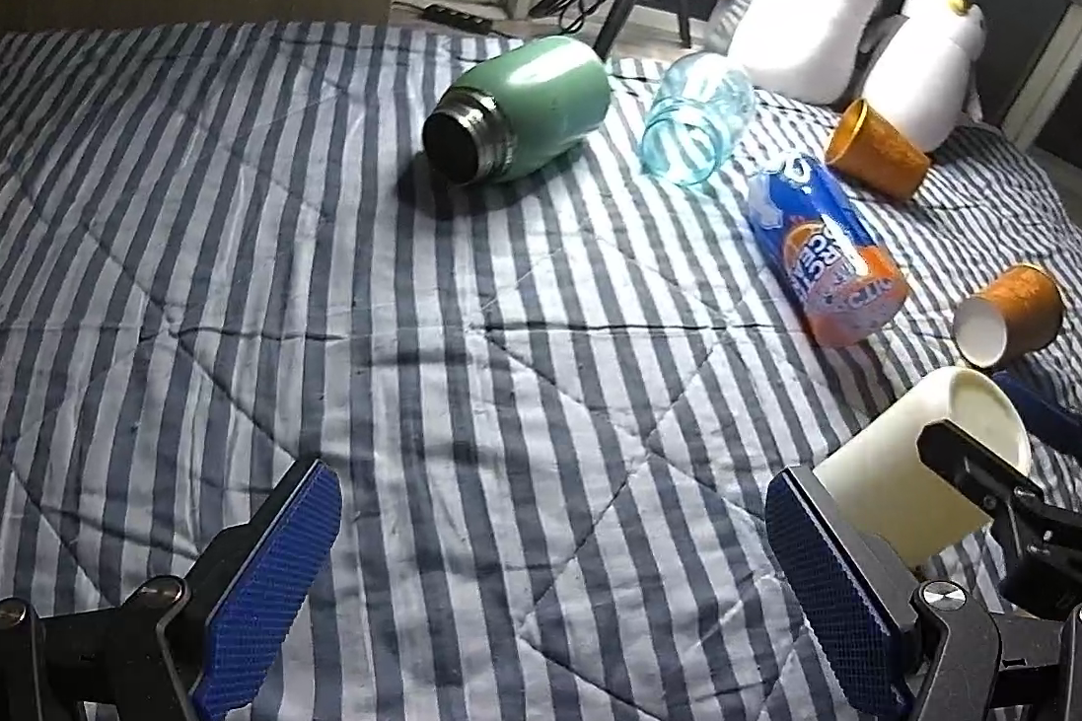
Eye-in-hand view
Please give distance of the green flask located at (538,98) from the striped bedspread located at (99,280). 26.3 cm.
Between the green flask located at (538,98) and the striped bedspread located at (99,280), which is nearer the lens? The striped bedspread.
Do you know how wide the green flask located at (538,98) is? 7.2 cm.
